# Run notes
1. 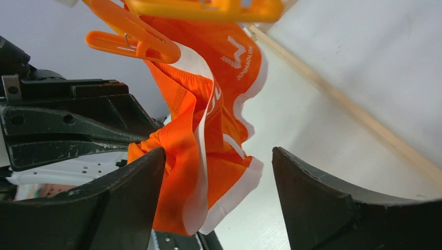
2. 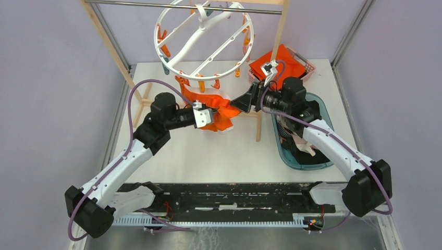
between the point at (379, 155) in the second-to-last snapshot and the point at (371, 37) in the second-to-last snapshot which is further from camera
The point at (371, 37) in the second-to-last snapshot.
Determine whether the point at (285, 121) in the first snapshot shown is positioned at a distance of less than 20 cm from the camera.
No.
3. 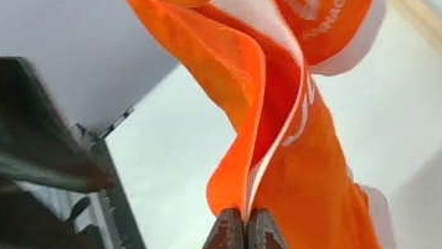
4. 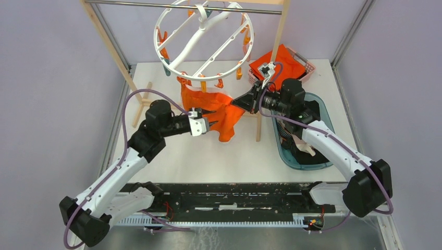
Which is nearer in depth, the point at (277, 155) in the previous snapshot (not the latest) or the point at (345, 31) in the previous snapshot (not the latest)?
The point at (277, 155) in the previous snapshot (not the latest).
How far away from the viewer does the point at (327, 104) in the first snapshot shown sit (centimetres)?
About 43.0 cm.
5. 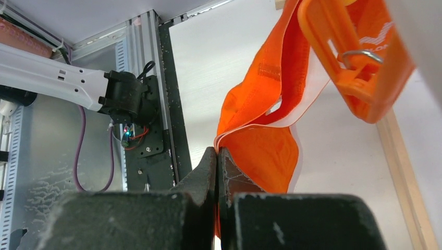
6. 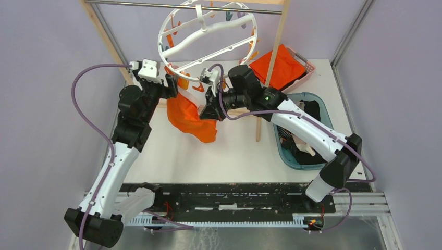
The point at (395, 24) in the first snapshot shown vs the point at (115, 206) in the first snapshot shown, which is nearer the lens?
The point at (115, 206) in the first snapshot shown.
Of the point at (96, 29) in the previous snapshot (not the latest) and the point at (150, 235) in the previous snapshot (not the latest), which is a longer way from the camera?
The point at (96, 29) in the previous snapshot (not the latest).
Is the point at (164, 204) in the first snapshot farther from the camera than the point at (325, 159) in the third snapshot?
No.
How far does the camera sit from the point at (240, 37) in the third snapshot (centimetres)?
About 16.8 cm.
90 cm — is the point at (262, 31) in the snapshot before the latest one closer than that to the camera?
Yes.
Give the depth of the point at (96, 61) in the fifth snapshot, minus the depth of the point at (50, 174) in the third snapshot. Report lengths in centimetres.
45.5 cm.
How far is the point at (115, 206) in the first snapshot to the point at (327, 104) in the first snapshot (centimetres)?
About 43.1 cm.
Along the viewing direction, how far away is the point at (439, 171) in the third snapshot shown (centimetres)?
About 44.0 cm.
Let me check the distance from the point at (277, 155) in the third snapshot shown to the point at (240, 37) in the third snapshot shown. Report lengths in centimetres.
About 3.9 cm.
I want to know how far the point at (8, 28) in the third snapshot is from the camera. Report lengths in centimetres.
About 72.5 cm.
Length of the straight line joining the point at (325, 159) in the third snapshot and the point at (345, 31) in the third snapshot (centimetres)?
About 7.8 cm.
